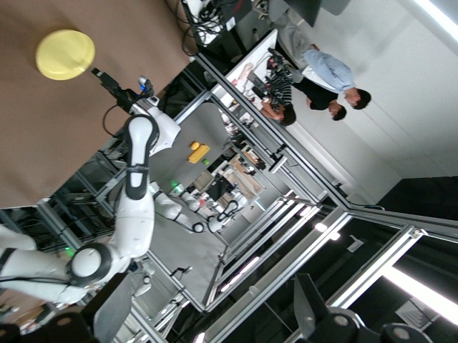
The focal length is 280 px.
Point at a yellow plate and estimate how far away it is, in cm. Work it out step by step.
Pixel: (66, 53)
Opposite edges: (36, 54), (94, 54)
Apparent span = 94 - 36 = 58 px
Real span ~ 17.9 cm
Distance from the camera = focal length * real span / apparent span = 280 * 17.9 / 58 = 86.4 cm
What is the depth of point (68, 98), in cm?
103.4
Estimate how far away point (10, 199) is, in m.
1.204
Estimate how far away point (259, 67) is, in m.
2.486
